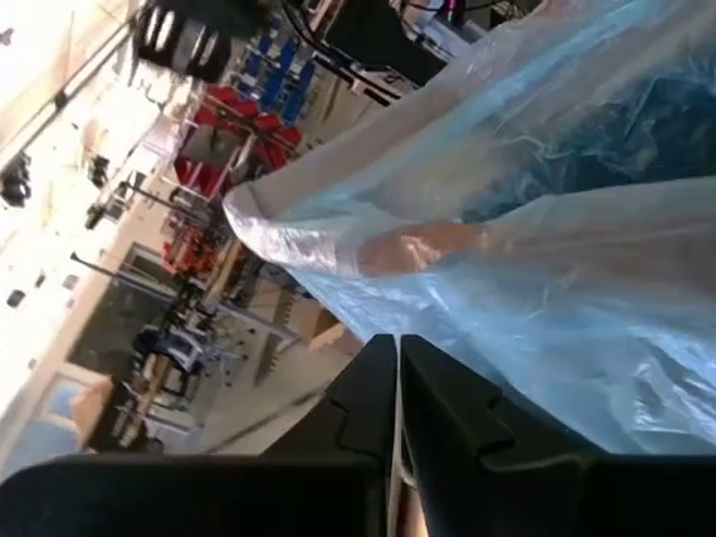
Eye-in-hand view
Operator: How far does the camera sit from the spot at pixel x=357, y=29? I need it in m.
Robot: 0.535 meters
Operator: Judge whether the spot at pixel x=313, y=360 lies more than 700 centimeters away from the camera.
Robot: no
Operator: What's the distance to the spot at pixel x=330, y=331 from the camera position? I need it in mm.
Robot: 2587 millimeters
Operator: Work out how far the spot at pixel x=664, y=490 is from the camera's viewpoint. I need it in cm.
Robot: 3.4 centimeters
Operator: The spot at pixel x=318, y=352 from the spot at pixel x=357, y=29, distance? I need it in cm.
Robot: 291.5 centimeters
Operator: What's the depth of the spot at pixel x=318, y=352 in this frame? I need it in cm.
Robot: 331.2 centimeters
